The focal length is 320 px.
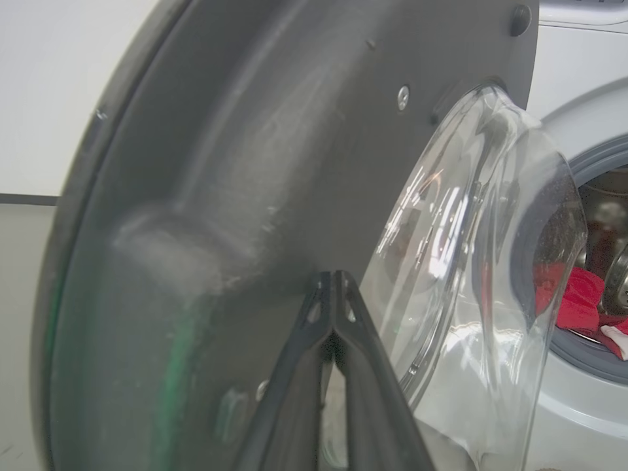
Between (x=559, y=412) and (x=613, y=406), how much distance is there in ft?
0.237

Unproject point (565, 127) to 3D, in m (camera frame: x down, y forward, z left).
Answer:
(-0.136, 0.382, -0.316)

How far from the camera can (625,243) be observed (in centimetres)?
47.2

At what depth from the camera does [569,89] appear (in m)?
0.360

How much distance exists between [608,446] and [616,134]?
0.447 metres

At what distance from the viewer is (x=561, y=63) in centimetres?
35.8

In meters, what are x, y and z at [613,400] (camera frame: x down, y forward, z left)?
(0.238, 0.409, -0.434)

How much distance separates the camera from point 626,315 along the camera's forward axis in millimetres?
463

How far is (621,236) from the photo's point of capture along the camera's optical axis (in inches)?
18.67

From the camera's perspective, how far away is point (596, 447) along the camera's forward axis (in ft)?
1.389

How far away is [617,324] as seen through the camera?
18.05 inches

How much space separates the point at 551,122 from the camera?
1.272ft

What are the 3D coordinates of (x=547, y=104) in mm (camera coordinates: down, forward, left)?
(-162, 376, -286)

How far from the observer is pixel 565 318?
18.30 inches
